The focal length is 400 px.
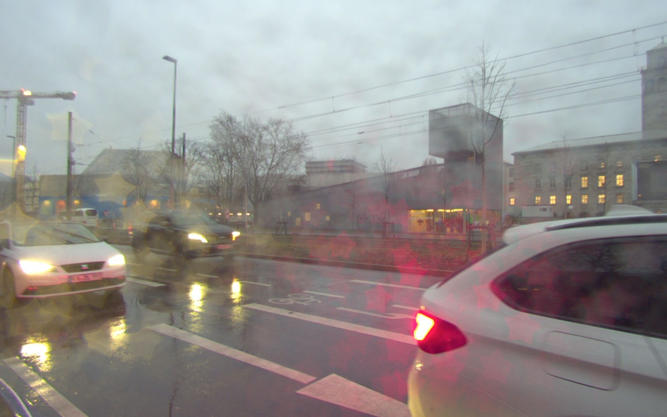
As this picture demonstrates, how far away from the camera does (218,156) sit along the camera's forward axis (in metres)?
64.2

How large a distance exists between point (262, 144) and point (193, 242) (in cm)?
646

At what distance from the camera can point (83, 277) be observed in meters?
7.22

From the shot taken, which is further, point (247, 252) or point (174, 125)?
point (174, 125)

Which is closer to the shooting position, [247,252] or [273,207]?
[247,252]

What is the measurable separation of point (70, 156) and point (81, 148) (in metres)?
1.89

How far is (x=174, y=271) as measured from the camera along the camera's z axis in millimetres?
11016

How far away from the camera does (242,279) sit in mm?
17161

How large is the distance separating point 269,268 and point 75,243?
4.70m

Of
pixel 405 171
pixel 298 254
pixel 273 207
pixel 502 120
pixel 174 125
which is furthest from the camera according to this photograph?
pixel 273 207

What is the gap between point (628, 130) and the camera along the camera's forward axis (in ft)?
6.17

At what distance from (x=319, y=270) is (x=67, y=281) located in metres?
5.82

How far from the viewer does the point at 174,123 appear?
19.4 meters

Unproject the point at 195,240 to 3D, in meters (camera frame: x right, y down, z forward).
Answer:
(-4.29, 0.96, 12.62)

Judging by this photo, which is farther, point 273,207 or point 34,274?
point 273,207

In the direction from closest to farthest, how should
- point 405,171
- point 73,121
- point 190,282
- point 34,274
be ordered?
point 34,274, point 190,282, point 73,121, point 405,171

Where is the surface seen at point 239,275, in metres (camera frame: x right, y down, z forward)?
(-3.96, 2.76, 17.03)

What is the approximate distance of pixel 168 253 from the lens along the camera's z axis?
41.7ft

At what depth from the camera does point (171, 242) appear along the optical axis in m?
12.5

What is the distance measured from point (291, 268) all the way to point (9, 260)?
240 inches

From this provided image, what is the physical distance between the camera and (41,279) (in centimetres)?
682

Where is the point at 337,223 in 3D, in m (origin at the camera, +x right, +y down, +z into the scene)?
(0.48, 1.99, 54.29)

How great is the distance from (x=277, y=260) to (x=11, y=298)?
7.12 metres
